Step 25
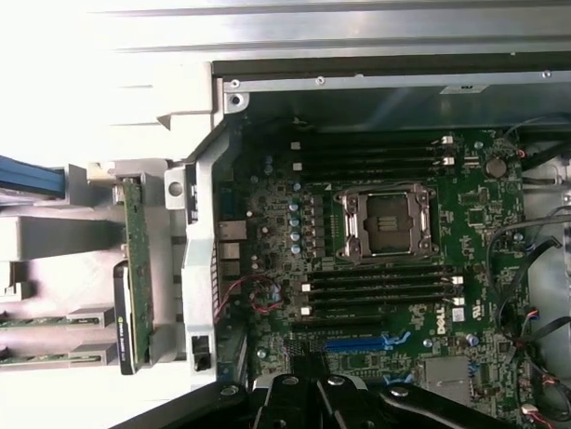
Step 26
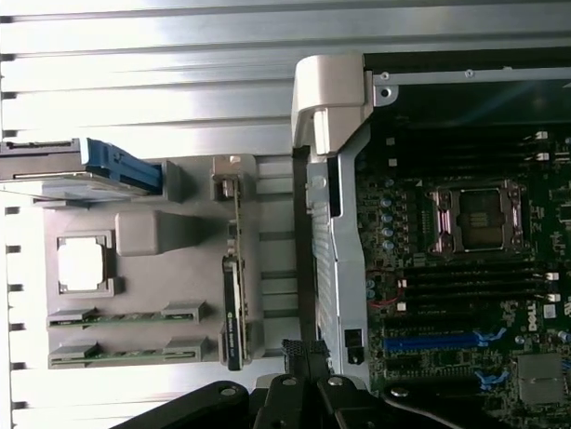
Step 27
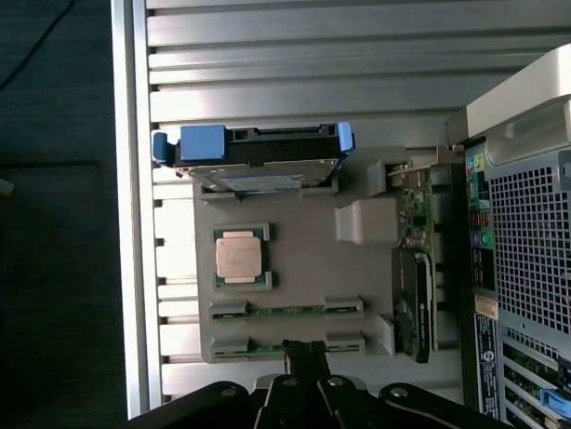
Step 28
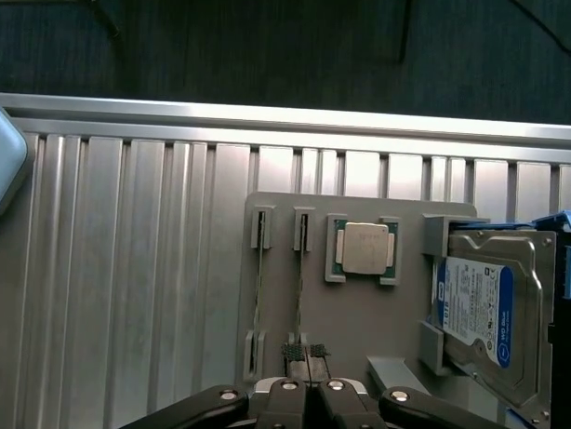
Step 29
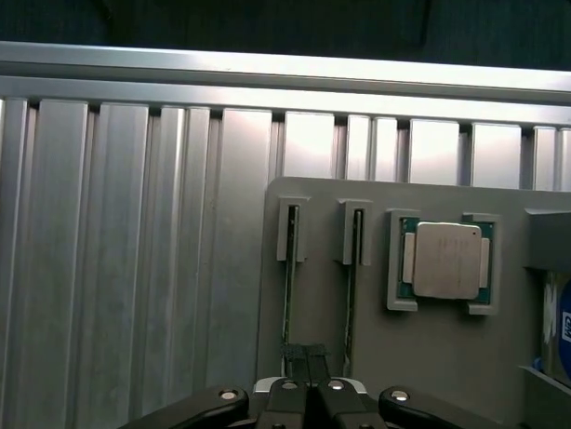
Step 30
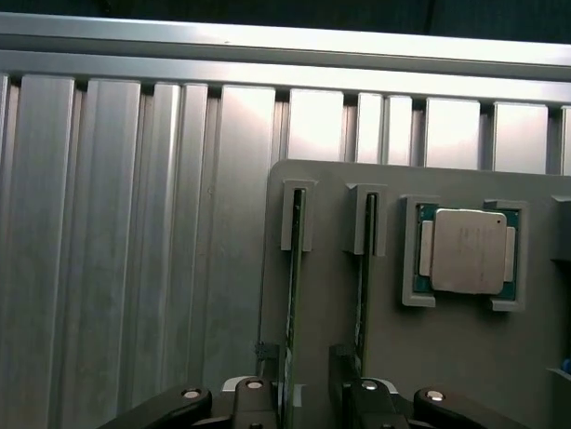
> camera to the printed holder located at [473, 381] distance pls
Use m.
Approximately 0.198 m
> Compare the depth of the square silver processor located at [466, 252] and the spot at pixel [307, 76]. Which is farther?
The spot at pixel [307, 76]
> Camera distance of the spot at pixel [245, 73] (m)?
Approximately 0.216 m
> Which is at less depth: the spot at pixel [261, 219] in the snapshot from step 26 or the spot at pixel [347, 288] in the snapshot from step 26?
The spot at pixel [347, 288] in the snapshot from step 26
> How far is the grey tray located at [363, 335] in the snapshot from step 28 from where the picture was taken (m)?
Approximately 0.322 m
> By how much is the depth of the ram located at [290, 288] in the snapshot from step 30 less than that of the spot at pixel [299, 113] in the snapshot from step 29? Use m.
0.042 m
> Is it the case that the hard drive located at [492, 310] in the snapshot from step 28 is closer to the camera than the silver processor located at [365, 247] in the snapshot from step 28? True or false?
True
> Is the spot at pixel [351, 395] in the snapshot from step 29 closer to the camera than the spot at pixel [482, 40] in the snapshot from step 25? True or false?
True
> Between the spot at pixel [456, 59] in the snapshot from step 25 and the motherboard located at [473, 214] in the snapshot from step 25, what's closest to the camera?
The spot at pixel [456, 59] in the snapshot from step 25
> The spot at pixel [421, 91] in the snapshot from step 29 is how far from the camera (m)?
Approximately 0.238 m
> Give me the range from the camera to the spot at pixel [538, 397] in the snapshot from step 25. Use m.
Approximately 0.364 m
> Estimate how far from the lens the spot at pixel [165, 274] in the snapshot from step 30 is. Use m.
Approximately 0.212 m
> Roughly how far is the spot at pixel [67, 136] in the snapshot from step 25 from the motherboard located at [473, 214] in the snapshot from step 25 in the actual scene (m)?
Approximately 0.426 m
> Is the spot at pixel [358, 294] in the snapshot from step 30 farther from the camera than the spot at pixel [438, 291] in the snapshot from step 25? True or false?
False
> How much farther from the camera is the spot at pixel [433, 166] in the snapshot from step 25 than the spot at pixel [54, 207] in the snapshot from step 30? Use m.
0.150 m
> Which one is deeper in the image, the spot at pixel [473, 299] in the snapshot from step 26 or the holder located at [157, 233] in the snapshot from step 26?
The spot at pixel [473, 299] in the snapshot from step 26
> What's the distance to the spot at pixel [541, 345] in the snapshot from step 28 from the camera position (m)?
Approximately 0.182 m
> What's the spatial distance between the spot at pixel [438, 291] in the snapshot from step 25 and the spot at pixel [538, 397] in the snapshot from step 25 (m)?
Approximately 0.151 m
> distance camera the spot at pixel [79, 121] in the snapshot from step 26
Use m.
Approximately 0.380 m
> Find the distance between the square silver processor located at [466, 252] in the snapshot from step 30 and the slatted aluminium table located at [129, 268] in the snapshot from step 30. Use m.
Approximately 0.186 m
